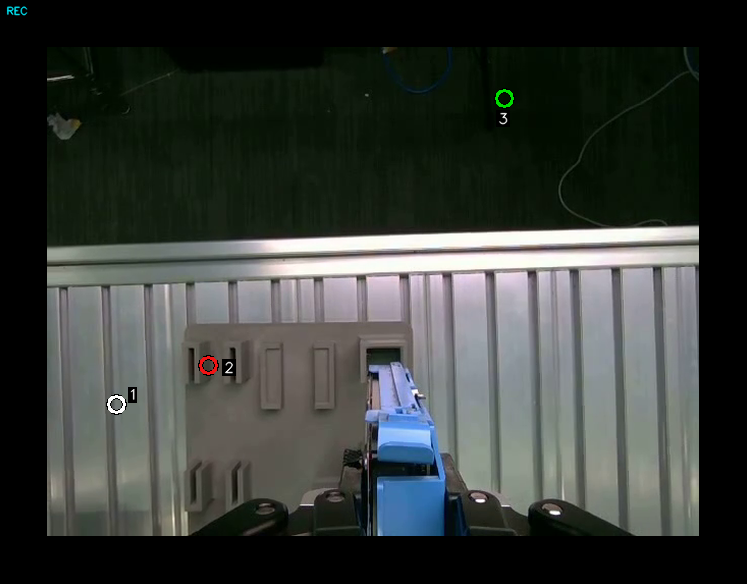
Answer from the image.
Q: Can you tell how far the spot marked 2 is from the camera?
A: Roughly 0.356 m.
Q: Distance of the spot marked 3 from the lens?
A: Roughly 1.204 m.
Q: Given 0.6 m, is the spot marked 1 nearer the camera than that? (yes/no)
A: Yes.
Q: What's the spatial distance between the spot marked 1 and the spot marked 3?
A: Roughly 1.258 m.
